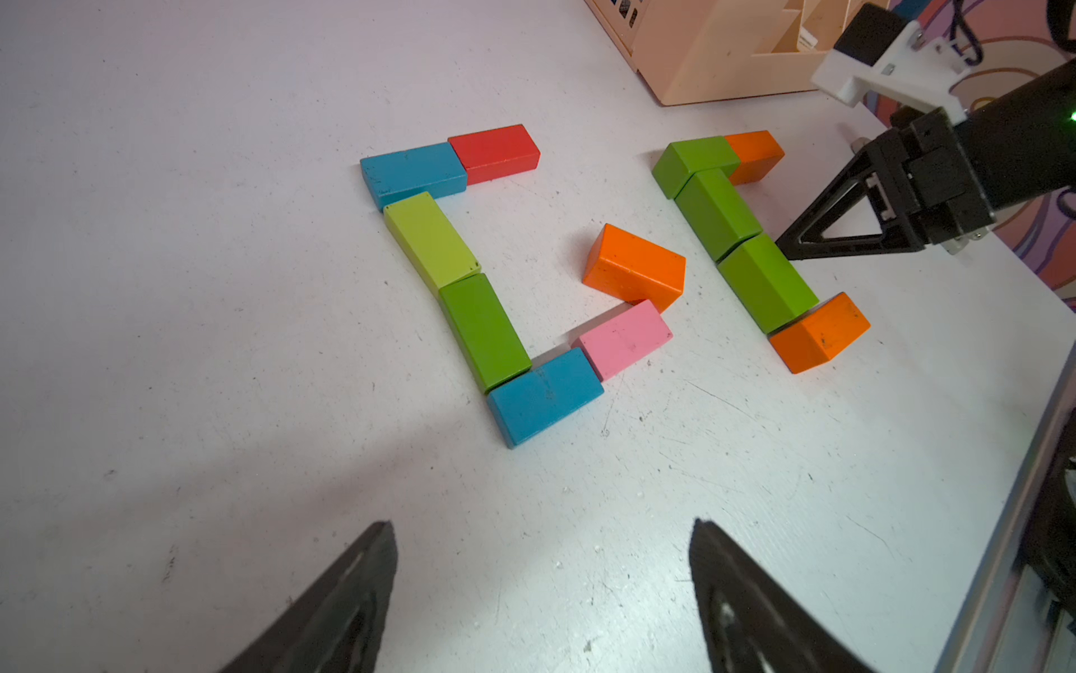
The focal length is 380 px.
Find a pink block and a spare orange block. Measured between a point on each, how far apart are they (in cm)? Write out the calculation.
Pink block: at (626, 338), depth: about 23.0 cm
Spare orange block: at (635, 268), depth: about 23.6 cm
Gap in the image plane: about 4.1 cm
Depth gap = 23.6 - 23.0 = 0.6 cm
Total distance = sqrt(gap in the image plane^2 + depth gap^2) = sqrt(4.1^2 + 0.6^2) = 4.1 cm
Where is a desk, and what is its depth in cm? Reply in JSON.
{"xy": [232, 291], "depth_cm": 19.6}
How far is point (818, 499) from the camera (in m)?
0.238
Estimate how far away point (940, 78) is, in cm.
22.5
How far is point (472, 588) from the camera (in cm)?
17.2
